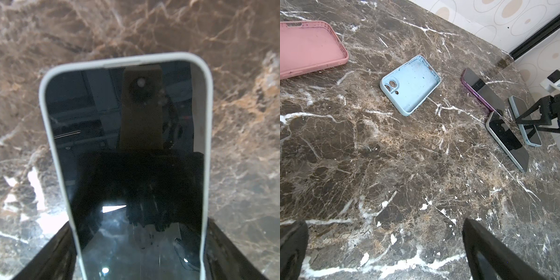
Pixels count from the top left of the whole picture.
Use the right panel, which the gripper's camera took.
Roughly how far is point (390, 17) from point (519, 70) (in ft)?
2.198

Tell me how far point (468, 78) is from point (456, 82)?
0.051 meters

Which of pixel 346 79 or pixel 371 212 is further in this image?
pixel 346 79

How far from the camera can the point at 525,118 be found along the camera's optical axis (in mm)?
513

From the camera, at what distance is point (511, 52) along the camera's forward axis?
0.793m

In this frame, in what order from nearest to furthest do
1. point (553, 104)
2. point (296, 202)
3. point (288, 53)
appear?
point (296, 202), point (288, 53), point (553, 104)

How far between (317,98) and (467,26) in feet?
2.025

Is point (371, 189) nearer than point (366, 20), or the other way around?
point (371, 189)

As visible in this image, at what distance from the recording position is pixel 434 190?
0.836 ft

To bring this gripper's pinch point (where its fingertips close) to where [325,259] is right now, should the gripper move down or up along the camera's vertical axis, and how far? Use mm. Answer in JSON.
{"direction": "down", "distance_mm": 61}

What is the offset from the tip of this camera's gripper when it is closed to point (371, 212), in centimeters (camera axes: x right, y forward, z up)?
(-3.8, 9.2, -3.2)

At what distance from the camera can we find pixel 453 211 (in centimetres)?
26.3

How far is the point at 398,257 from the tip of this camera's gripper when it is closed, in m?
0.125

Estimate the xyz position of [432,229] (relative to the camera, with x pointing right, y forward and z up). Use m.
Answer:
(0.016, 0.229, -0.118)

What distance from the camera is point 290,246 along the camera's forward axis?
2.56 inches

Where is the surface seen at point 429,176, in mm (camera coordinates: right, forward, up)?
(13, 258, -54)

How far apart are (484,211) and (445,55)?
348 millimetres

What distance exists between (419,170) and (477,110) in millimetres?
249

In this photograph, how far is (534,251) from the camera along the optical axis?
352 millimetres

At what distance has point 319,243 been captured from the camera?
5.52 inches

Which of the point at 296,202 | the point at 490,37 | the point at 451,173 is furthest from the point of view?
the point at 490,37

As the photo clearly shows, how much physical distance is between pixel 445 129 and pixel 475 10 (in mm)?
476

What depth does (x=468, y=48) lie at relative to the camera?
1.744 feet

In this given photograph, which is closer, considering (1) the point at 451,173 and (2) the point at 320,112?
(2) the point at 320,112

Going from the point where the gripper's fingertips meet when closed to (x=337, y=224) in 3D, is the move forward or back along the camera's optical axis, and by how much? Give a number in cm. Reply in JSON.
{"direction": "forward", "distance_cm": 6.5}

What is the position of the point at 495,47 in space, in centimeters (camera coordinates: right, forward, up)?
(27.6, 67.9, 32.9)

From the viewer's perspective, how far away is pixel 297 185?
0.143 m
